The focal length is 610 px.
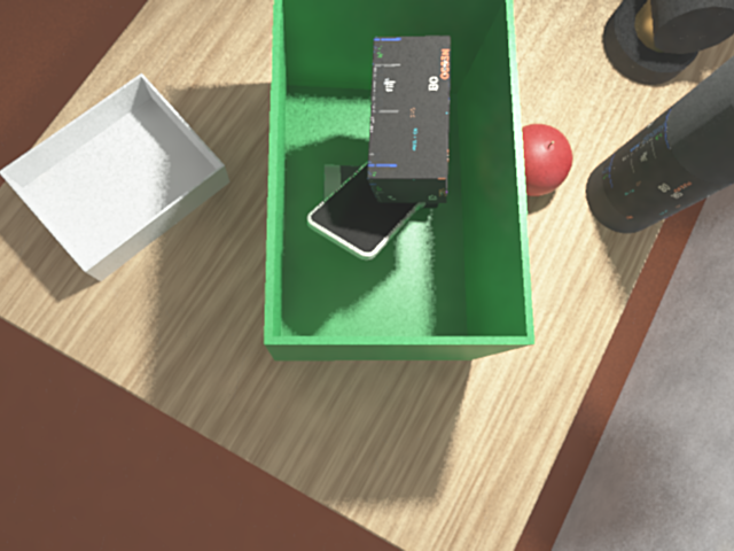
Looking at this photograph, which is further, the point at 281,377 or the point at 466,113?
the point at 466,113

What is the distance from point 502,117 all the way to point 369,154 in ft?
0.410

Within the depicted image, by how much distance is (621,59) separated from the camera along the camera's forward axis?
0.686 metres

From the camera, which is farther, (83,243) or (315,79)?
(315,79)

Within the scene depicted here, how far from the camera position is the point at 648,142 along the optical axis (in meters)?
0.545

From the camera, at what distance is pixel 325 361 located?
60.1 cm

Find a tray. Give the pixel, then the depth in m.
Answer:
(117, 177), 0.614 m

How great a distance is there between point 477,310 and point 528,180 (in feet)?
0.471

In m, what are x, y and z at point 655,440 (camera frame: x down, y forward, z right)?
(0.309, 1.127, 0.542)

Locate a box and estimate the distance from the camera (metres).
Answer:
[410, 119], 0.481 metres

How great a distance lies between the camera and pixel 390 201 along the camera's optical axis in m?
0.546

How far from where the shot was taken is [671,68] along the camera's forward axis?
674mm

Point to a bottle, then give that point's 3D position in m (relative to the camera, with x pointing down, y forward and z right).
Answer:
(729, 126), at (-0.112, 0.450, 0.273)

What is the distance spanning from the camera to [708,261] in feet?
4.275

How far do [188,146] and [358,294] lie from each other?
0.233 metres

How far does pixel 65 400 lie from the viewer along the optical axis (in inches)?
48.37

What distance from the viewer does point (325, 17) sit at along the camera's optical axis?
0.540 metres

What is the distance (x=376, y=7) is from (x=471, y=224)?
0.725 feet

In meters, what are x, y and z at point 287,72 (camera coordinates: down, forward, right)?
(-0.210, 0.630, -0.083)
